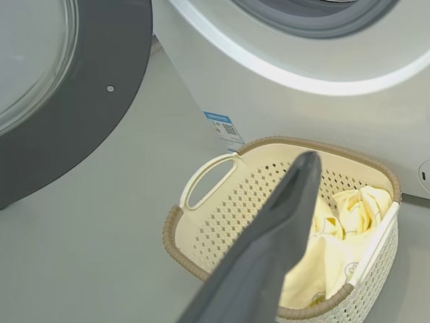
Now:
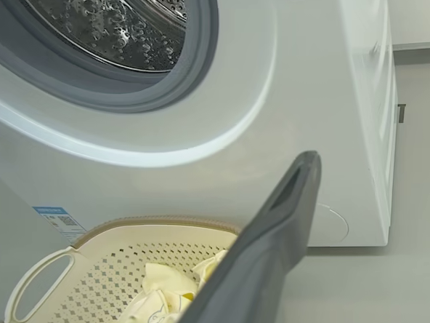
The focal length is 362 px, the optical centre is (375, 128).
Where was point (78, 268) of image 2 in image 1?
[238, 172]
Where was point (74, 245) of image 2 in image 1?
[239, 152]
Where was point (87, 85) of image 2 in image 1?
[274, 4]
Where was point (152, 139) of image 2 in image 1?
[321, 66]
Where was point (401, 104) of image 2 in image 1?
out of view
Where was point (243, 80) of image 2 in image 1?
out of view
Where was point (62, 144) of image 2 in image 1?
[241, 58]
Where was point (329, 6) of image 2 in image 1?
out of view
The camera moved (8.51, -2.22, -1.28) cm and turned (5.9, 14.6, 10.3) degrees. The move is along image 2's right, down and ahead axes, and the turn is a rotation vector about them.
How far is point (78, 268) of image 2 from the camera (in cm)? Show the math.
In image 1: (238, 172)
Lens distortion: too large to triangulate
Depth: about 46.5 cm
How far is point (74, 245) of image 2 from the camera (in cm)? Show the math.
In image 1: (239, 152)
Lens distortion: too large to triangulate
Depth: about 46.2 cm
